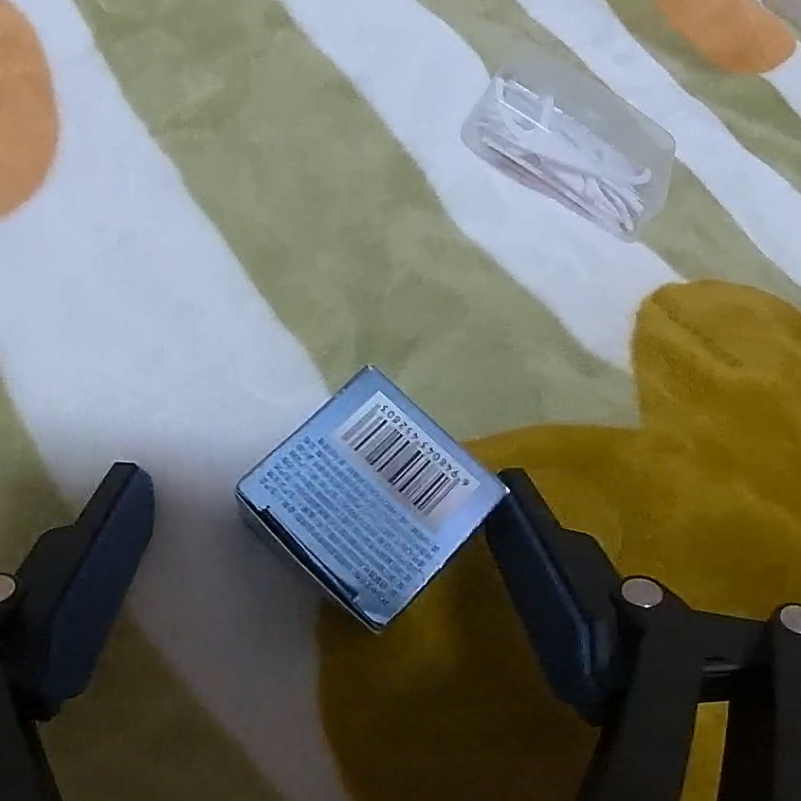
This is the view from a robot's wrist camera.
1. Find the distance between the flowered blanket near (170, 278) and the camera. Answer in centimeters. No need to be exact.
14 centimeters
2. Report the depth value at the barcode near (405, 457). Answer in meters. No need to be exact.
0.10 meters
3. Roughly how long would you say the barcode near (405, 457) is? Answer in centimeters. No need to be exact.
2 centimeters
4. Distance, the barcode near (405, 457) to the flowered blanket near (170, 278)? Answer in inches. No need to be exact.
3 inches
